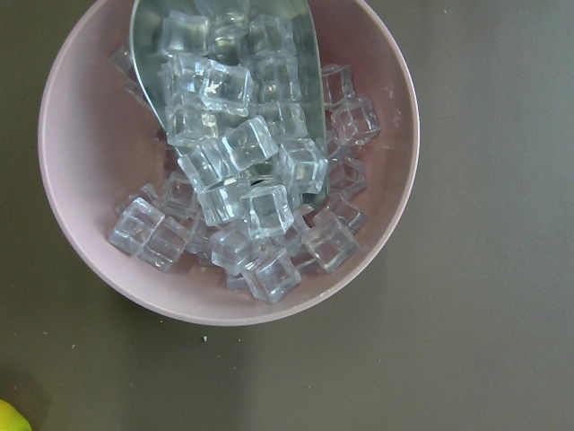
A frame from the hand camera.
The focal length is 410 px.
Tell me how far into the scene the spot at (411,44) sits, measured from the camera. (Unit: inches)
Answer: Around 12.5 in.
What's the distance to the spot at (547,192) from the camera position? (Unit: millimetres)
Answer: Around 310 mm.
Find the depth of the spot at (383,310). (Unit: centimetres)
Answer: Around 30.8 cm.
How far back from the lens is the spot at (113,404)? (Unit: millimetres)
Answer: Around 309 mm.
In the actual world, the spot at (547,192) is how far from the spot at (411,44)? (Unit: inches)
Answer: Around 6.0 in.
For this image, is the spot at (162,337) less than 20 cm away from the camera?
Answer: No.
